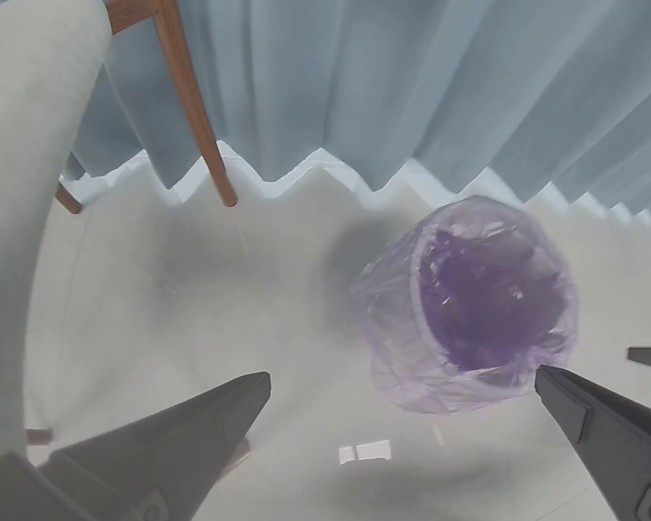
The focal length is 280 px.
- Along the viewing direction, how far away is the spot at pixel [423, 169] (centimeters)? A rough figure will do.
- around 57 cm
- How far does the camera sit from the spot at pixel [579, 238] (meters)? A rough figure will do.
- around 0.58 m
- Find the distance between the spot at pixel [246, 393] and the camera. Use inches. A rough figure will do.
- around 4 in
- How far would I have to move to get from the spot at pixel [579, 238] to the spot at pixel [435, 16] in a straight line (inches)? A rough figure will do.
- around 29 in
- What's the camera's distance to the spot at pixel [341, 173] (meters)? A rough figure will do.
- around 0.59 m
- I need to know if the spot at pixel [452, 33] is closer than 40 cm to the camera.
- yes
